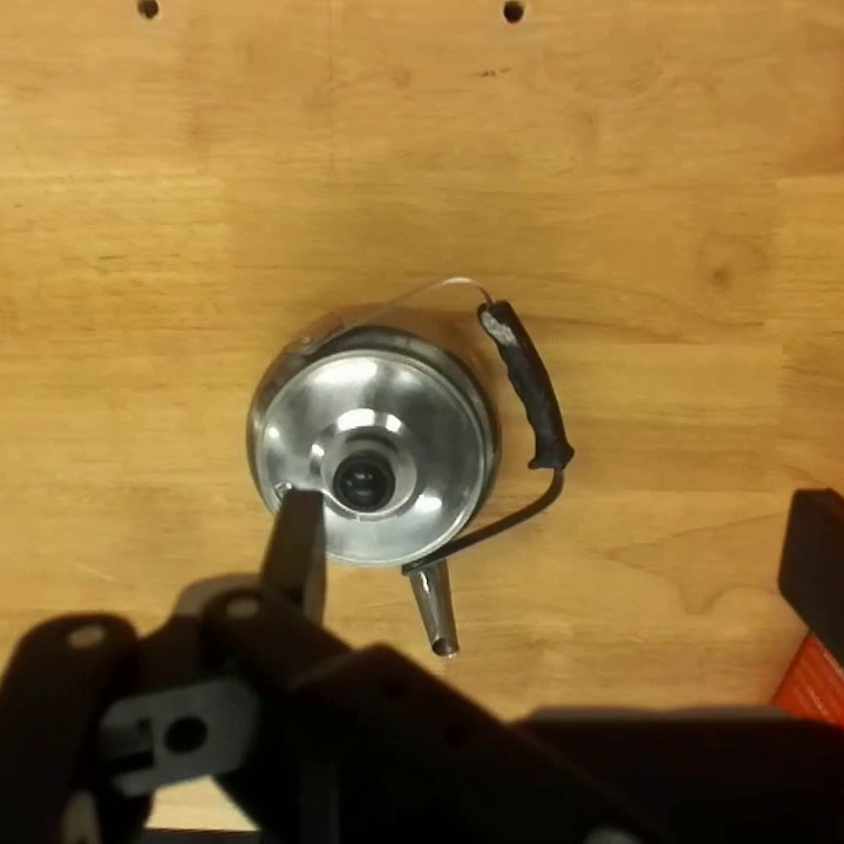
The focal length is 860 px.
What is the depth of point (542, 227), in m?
0.398
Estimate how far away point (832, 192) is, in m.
0.389
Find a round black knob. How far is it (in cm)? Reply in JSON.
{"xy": [365, 472], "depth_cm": 33.7}
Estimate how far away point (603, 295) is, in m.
0.407
